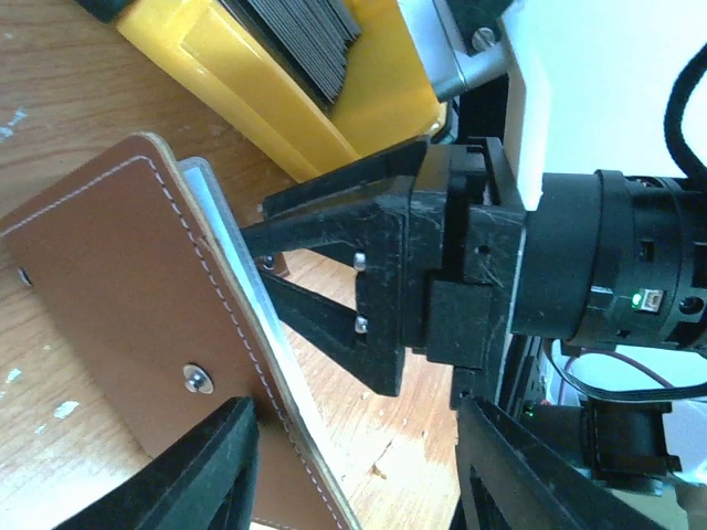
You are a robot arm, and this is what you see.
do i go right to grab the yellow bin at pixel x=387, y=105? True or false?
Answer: True
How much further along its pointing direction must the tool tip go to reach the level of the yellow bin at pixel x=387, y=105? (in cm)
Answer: I'd say 16.6 centimetres.
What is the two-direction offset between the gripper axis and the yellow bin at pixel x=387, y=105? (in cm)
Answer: It's 1.6 centimetres to the right and 5.4 centimetres up.
